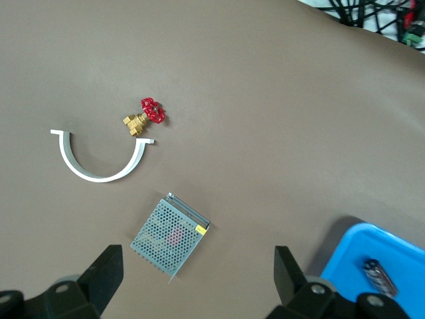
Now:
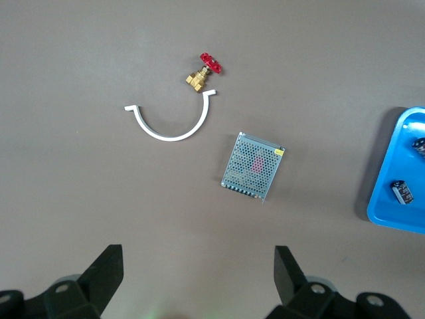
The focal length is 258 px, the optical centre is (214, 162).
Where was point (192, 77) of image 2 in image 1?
[130, 119]
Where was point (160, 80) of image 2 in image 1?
[99, 112]
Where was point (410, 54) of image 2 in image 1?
[375, 162]
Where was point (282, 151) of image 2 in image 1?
[205, 230]
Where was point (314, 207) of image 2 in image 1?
[233, 303]
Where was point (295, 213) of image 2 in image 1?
[209, 304]
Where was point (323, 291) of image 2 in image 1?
on the gripper
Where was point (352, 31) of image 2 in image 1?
[317, 119]
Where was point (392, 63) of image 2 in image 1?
[354, 165]
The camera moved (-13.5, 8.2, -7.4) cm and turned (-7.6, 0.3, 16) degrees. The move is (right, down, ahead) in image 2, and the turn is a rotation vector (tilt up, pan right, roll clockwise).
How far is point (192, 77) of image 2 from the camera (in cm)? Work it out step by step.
Match in image 1: (130, 119)
Lens distortion: small
Without the rotation = (130, 119) rotated by (7.6, -0.3, -16) degrees = (113, 109)
Shift in x = 113 − 192 = -79 px
Pixels from centre = 113 − 214 = -101 px
Depth = (focal length × move right − pixels from centre × move ahead) / shift = (258 × (-13.5) − (-101) × (-7.4)) / (-79) = (-3483 − 747.4) / (-79) = -4230.4 / (-79) = 53.5 cm
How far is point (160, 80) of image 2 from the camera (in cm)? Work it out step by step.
Match in image 1: (99, 112)
Lens distortion: small
Without the rotation = (99, 112) rotated by (7.6, -0.3, -16) degrees = (80, 111)
Shift in x = 80 − 160 = -80 px
Pixels from centre = 80 − 214 = -134 px
Depth = (focal length × move right − pixels from centre × move ahead) / shift = (258 × (-13.5) − (-134) × (-7.4)) / (-80) = (-3483 − 991.6) / (-80) = -4474.6 / (-80) = 55.9 cm
